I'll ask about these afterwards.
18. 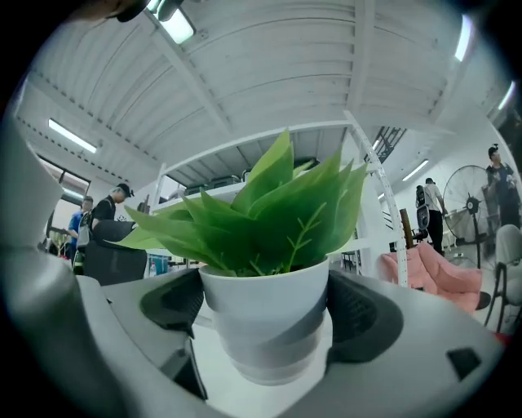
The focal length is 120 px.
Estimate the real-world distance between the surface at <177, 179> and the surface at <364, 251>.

7ft

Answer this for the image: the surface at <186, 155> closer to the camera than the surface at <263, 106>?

no

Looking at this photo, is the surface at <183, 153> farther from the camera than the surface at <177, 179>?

yes

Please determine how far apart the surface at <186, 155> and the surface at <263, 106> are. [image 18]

6ft

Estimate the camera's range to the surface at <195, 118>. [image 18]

5ft

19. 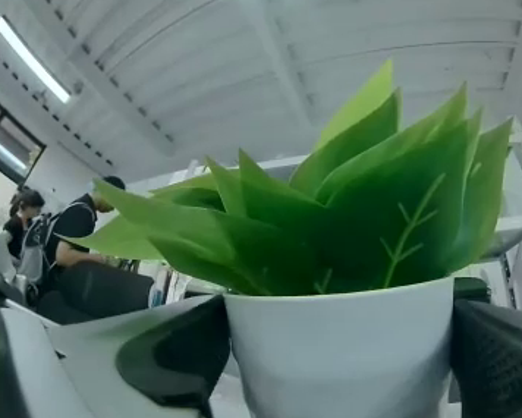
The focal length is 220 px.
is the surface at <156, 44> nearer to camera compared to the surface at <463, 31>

no

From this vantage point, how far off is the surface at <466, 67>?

4ft

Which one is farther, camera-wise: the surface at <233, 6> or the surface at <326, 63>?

the surface at <326, 63>

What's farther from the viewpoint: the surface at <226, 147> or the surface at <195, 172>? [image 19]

the surface at <226, 147>

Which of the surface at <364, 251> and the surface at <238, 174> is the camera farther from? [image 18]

the surface at <238, 174>

